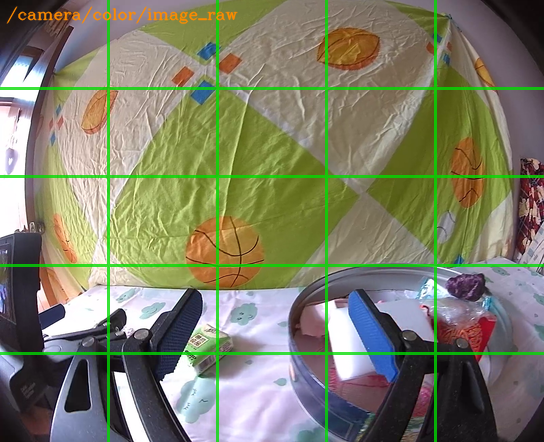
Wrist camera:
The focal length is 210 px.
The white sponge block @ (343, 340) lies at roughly 134 millimeters from the camera.
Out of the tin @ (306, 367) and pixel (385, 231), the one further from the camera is pixel (385, 231).
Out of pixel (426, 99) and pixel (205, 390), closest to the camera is pixel (205, 390).
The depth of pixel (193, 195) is 331 millimeters.
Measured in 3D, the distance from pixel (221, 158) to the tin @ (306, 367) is 307 millimeters.
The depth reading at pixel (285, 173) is 316 millimeters.
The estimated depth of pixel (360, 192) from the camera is 331 millimeters.
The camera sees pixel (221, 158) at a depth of 315 millimeters.
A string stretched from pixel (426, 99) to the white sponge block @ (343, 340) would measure 445 millimeters.
